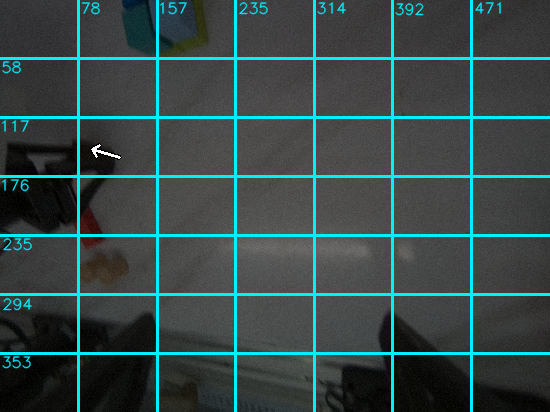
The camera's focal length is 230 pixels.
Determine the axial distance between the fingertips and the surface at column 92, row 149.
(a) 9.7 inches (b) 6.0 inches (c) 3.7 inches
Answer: a
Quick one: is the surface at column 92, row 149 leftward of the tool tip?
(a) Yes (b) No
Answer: a
